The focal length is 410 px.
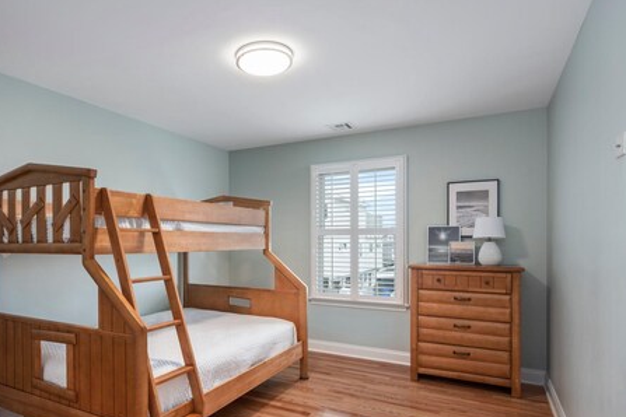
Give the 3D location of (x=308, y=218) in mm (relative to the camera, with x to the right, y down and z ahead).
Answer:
(-71, 128, 4561)

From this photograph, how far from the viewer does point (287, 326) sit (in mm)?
3369

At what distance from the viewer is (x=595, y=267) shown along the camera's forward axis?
207cm

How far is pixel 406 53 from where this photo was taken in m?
2.64

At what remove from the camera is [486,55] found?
8.97 feet

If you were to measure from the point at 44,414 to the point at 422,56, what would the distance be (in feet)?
10.0

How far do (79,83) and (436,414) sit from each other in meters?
3.46

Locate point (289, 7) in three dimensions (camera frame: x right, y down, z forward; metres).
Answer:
(-0.13, -0.97, 2.07)

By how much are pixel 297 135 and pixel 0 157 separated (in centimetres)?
273

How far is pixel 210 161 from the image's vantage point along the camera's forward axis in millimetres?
4705

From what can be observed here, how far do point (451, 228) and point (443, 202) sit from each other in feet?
0.87

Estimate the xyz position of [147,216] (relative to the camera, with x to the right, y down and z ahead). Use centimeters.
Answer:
(-102, 5, 238)

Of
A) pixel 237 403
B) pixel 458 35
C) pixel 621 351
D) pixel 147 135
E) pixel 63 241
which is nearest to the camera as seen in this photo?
pixel 621 351

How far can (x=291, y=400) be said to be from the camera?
9.90 feet

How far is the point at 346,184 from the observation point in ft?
14.6

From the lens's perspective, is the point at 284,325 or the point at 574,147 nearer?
the point at 574,147

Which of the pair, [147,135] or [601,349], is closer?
[601,349]

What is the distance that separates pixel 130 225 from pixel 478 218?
9.32 feet

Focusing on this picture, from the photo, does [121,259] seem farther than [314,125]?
No

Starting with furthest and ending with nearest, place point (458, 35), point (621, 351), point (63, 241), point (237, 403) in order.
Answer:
1. point (237, 403)
2. point (458, 35)
3. point (63, 241)
4. point (621, 351)

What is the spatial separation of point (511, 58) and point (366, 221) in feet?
6.52

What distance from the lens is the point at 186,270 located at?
13.3ft

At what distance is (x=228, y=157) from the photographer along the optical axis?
5.05 meters
